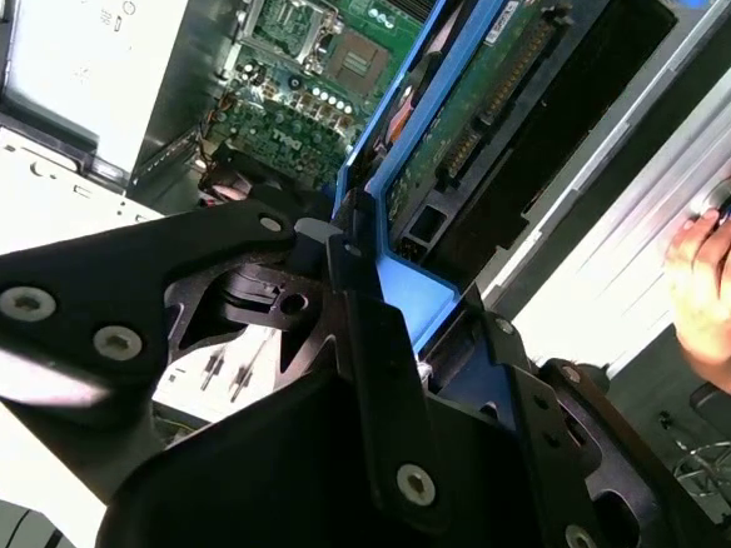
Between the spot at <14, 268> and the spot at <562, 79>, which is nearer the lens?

the spot at <14, 268>

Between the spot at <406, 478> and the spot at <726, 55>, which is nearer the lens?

the spot at <406, 478>

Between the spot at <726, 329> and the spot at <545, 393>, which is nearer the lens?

the spot at <545, 393>

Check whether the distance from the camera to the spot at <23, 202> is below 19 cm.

no

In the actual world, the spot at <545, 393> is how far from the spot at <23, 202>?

32.5 cm

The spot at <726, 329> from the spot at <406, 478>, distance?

52.6 cm

